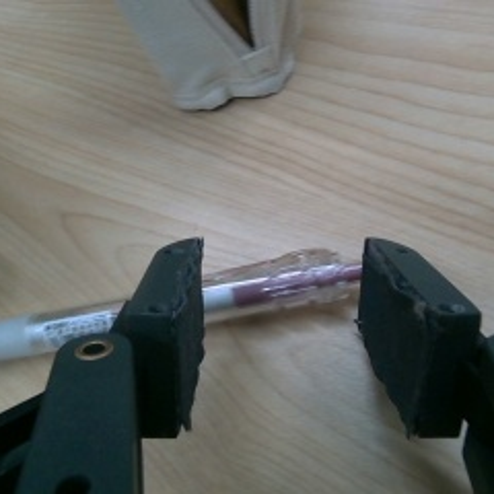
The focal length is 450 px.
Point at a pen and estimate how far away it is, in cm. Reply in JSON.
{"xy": [303, 278], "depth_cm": 11.0}
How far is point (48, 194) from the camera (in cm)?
16.8
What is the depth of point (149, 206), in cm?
15.1
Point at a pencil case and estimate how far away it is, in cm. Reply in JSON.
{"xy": [219, 44], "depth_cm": 14.6}
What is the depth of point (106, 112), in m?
0.188
